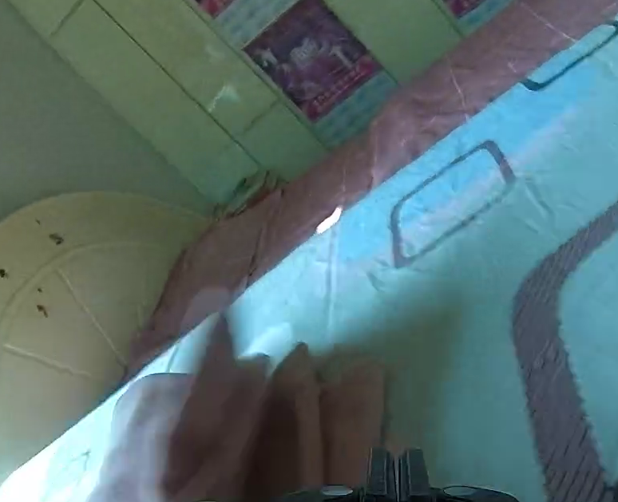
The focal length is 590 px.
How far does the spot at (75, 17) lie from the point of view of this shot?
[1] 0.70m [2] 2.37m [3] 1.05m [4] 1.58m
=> 2
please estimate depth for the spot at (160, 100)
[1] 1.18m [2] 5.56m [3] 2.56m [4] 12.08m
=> 3
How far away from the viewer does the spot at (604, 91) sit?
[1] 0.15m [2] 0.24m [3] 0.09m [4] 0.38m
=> 4
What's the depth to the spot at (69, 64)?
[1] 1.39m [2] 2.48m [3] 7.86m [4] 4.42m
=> 2
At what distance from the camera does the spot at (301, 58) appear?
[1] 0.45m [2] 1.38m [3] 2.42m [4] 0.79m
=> 3
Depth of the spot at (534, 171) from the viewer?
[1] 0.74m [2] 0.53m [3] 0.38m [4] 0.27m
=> 3
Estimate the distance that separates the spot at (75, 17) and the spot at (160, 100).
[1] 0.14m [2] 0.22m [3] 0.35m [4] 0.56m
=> 4
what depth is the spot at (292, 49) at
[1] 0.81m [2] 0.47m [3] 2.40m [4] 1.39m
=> 3
